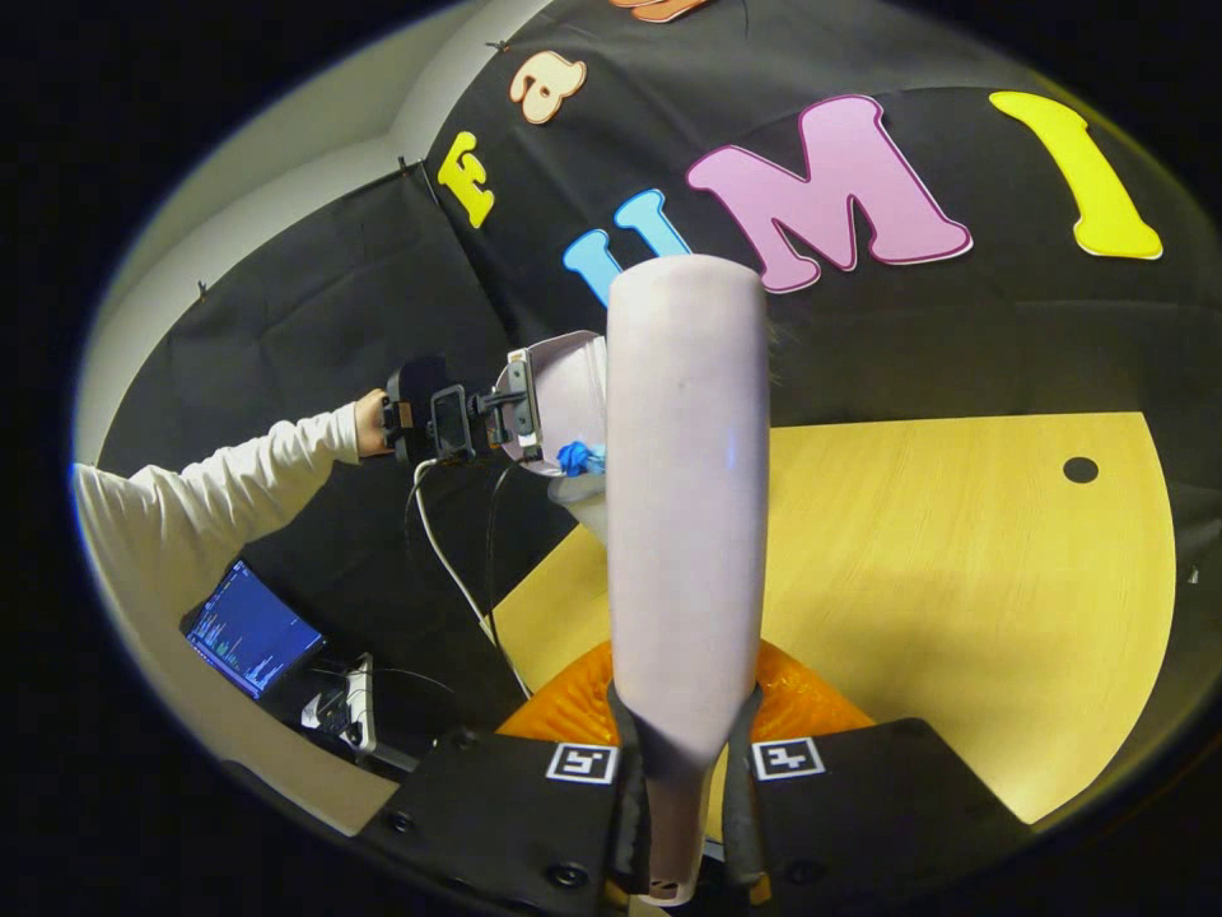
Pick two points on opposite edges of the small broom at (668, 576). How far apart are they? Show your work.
Actual size ~ 3.6 cm
Endpoints: (609, 575), (764, 579)
Size in the image = sqrt((764 - 609)**2 + (579 - 575)**2) = 155 px
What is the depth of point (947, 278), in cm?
45.7
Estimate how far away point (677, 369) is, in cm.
8.2
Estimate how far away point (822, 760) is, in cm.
5.4
